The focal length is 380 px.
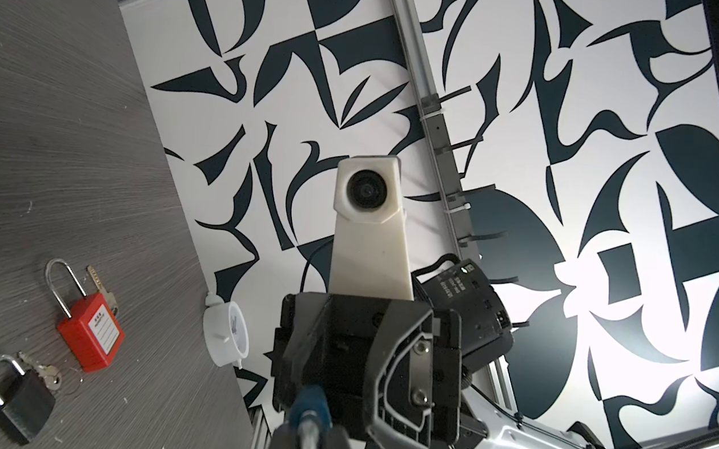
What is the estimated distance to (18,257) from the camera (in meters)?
0.241

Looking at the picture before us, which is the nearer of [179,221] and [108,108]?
[108,108]

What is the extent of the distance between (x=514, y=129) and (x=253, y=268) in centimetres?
51.1

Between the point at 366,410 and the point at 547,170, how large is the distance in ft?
2.257

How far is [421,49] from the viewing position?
25.97 inches

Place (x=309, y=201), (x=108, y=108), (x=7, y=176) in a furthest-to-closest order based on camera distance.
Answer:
(x=309, y=201) → (x=108, y=108) → (x=7, y=176)

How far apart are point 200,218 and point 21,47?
383 mm

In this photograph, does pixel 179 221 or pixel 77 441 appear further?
pixel 179 221

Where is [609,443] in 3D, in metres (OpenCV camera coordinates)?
(0.457, 0.384, 0.783)

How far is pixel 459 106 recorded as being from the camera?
0.700 m

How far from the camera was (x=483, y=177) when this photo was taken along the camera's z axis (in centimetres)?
71.4

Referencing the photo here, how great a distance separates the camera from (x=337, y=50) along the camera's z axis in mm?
669

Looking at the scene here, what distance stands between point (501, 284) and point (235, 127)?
541 mm

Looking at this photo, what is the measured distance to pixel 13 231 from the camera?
9.55 inches

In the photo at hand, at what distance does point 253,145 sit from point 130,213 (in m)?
0.283

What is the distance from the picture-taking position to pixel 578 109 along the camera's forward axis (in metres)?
0.726

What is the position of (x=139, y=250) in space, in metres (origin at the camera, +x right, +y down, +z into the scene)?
(-0.257, 0.028, 0.414)

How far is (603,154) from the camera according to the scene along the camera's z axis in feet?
2.418

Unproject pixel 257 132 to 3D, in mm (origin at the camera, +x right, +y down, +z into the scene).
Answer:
(-183, -153, 662)

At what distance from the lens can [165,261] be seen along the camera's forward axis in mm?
475

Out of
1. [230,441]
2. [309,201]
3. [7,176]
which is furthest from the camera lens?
[309,201]

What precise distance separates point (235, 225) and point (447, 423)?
0.548 m

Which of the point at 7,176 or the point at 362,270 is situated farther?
the point at 7,176
